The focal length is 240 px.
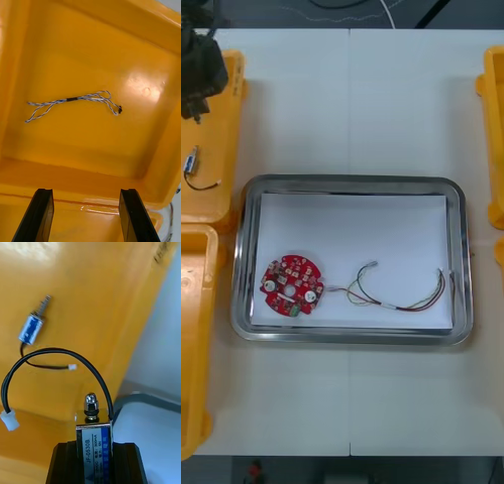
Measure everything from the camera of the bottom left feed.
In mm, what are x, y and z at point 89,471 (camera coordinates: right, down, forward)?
(0, 42, 97)

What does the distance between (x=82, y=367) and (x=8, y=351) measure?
0.081 metres

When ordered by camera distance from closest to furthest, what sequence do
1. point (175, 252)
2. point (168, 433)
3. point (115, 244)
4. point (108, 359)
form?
point (175, 252)
point (108, 359)
point (115, 244)
point (168, 433)

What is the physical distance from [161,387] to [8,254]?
217 mm

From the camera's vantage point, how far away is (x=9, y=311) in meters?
0.238

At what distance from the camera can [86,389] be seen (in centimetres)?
26.6

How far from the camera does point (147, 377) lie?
0.886 ft

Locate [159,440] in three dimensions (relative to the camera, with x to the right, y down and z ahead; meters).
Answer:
(0.086, 0.097, 0.302)

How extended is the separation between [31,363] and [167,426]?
0.180m

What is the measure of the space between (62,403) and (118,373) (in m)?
0.109

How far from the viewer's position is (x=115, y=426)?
0.960ft

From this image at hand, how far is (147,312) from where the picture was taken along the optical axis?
174 mm

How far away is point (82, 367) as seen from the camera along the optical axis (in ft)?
0.860

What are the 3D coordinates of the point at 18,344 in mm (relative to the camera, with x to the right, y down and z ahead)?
(-76, -20, 251)

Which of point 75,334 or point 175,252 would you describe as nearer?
point 175,252

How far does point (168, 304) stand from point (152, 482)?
0.239 m

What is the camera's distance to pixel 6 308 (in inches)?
9.29

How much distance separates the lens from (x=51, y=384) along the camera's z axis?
27.0 cm

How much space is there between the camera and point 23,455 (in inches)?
9.16

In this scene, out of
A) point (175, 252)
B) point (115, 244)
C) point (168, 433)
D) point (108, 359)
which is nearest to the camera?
point (175, 252)

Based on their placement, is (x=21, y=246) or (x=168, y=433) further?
(x=168, y=433)

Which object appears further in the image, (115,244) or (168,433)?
(168,433)

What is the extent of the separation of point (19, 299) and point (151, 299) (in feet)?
0.437
